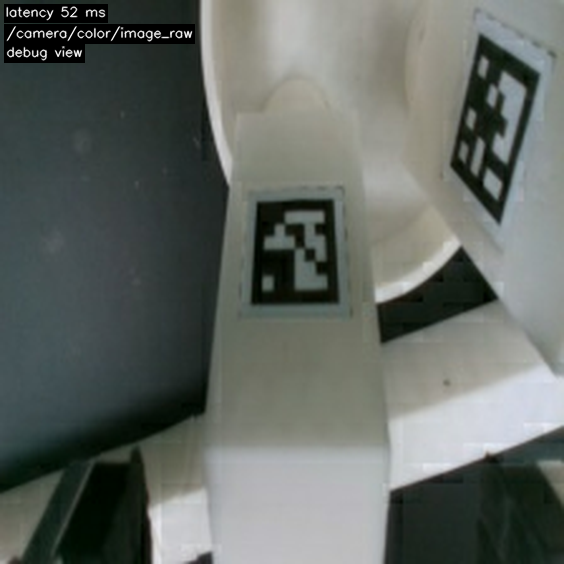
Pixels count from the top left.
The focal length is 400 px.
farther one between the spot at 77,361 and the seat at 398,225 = The spot at 77,361
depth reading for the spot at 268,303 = 9.2 cm
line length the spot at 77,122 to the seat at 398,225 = 13.0 cm
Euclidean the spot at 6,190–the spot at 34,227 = 1.3 cm
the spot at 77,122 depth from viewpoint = 15.8 cm
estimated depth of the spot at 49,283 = 17.7 cm
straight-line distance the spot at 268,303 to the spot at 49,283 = 13.2 cm
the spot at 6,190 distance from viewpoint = 16.6 cm
